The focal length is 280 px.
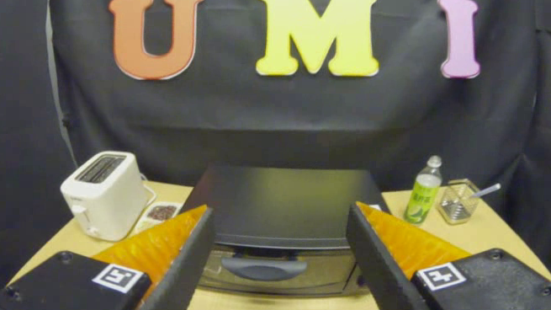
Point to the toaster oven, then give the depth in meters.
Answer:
[283, 235], 0.347 meters

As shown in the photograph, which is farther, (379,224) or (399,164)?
(399,164)

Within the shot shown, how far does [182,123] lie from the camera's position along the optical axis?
763 mm

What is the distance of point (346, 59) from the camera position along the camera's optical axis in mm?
714

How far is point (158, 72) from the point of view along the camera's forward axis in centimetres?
71.6

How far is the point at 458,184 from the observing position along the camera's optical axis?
1.982ft

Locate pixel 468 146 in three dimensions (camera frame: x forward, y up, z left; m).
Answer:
(0.790, 0.005, -0.663)

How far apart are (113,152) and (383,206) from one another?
606 millimetres

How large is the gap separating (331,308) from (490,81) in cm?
90.0

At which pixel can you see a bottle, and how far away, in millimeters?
(425, 191), 523 millimeters

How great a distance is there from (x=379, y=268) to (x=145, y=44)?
2.748ft

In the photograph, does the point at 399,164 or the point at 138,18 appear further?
the point at 399,164

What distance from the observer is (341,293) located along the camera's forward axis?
0.397 meters

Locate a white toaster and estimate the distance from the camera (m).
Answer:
(105, 192), 0.465 m

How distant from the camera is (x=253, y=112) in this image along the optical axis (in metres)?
0.754

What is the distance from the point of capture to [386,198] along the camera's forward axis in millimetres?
722

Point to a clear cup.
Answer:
(458, 200)

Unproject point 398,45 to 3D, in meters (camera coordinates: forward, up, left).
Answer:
(0.691, 0.357, -0.364)

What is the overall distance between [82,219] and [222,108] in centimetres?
50.1

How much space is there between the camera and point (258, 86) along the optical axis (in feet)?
2.420

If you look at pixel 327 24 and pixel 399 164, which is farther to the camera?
pixel 399 164
